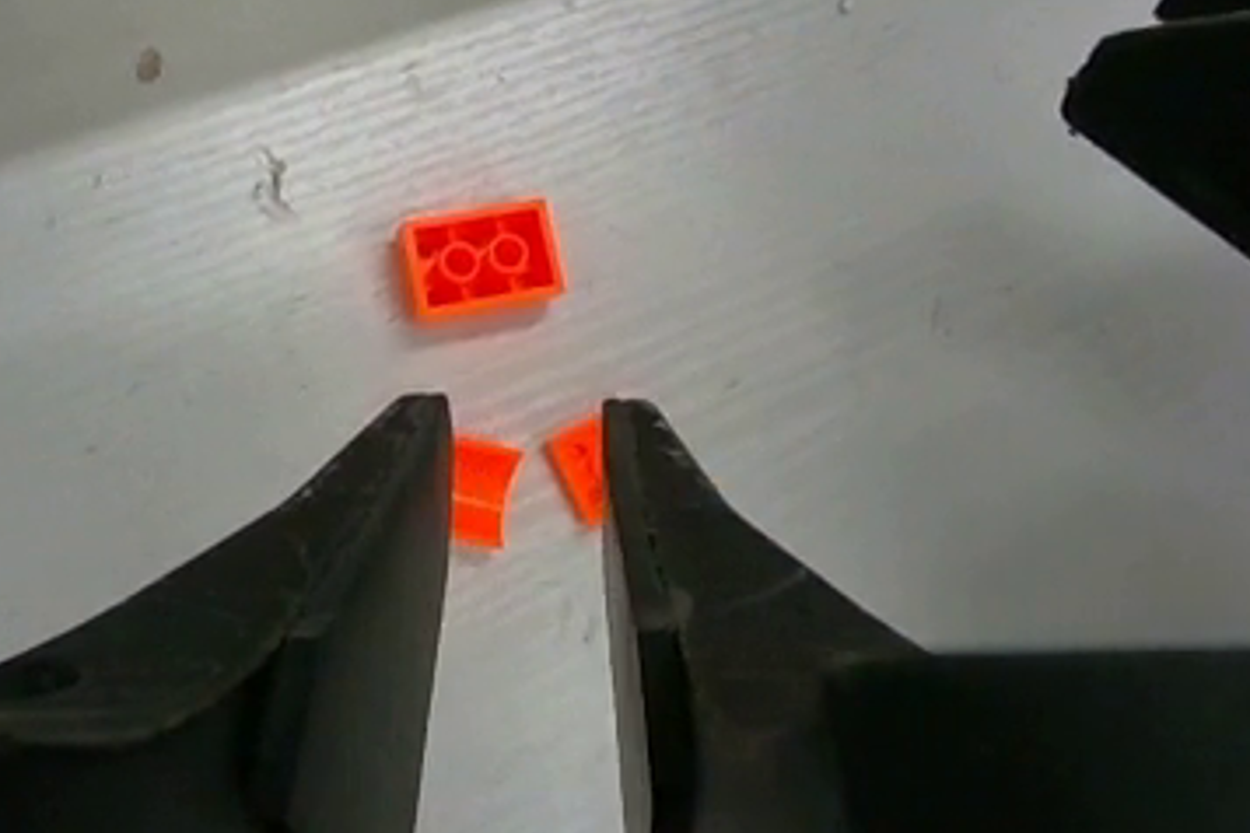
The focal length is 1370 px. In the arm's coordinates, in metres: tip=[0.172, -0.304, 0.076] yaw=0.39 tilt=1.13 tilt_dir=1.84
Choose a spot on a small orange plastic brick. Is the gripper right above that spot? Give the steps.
Small orange plastic brick: pixel (491, 257)
Where the gripper would land: (452, 478)
Offset right in the picture ≈ 0.004 m
Offset up in the picture ≈ 0.034 m
Picture right, in the arm's axes = (cos(yaw), sin(yaw)) = (cos(0.39), sin(0.39)) = (0.925, 0.380)
Picture up, in the arm's axes = (-sin(yaw), cos(yaw)) = (-0.380, 0.925)
Move = offset right * picture right + offset up * picture up = 0.004 * (0.925, 0.380) + 0.034 * (-0.380, 0.925) = (-0.009, 0.033) m
New position = tip + move = (0.172, -0.304) + (-0.009, 0.033) = (0.163, -0.271) m
Distance to move = sqrt((-0.009)^2 + 0.033^2) = 0.034 m
Lined up (within 0.02 m)? 0.034 >= 0.02, so no
